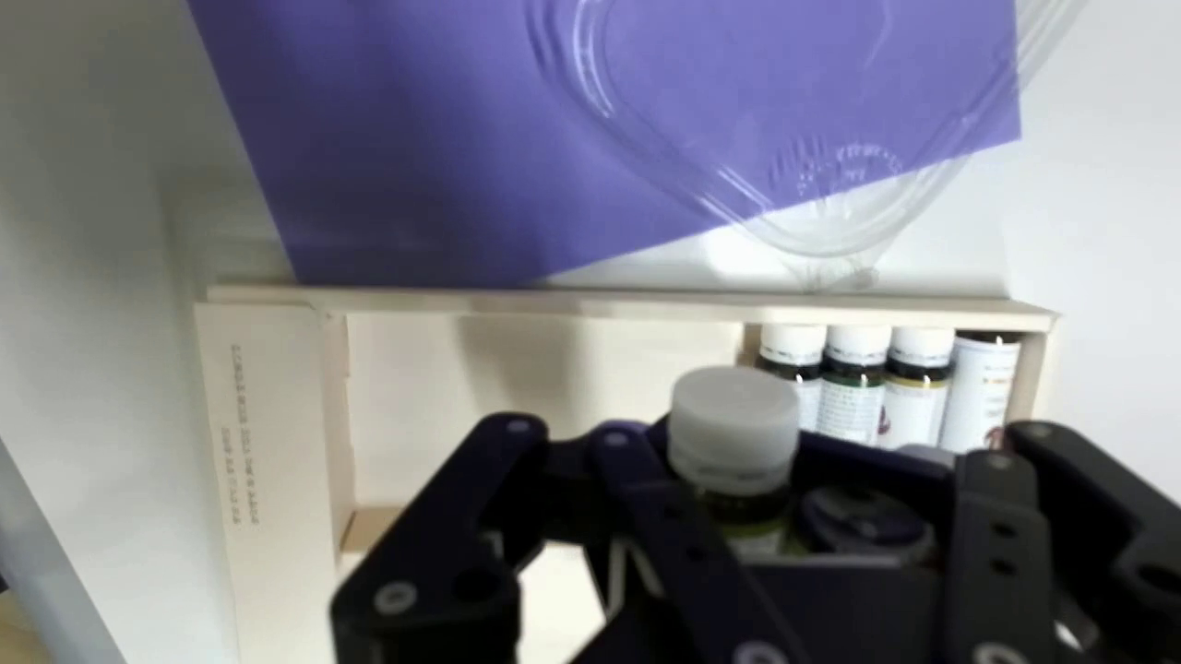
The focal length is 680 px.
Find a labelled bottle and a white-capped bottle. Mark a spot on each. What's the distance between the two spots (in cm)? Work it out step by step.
Labelled bottle: at (920, 344), depth ≈ 24.3 cm
White-capped bottle: at (859, 342), depth ≈ 23.9 cm
Gap in the image plane ≈ 2.3 cm
Depth gap = 24.3 - 23.9 = 0.4 cm
Distance = sqrt(gap in the image plane^2 + depth gap^2) = sqrt(2.3^2 + 0.4^2) = 2.3 cm
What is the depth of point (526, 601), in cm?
9.9
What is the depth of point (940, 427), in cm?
25.5
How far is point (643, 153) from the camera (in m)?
0.232
